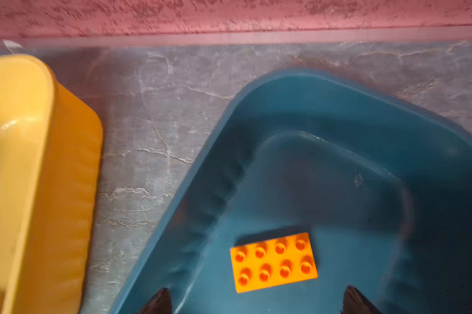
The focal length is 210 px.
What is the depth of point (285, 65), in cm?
21.5
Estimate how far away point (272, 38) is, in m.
0.233
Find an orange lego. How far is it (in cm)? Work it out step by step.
Pixel: (272, 263)
Edges: (233, 271), (313, 254)
Apparent span = √((313 − 233)² + (271 − 254)²) = 82 px
Real span ≈ 6.3 cm
Depth = focal length × real span / apparent span = 210 × 6.3 / 82 = 16.1 cm
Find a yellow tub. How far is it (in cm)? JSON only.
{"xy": [29, 131], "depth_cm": 23.8}
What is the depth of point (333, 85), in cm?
13.4
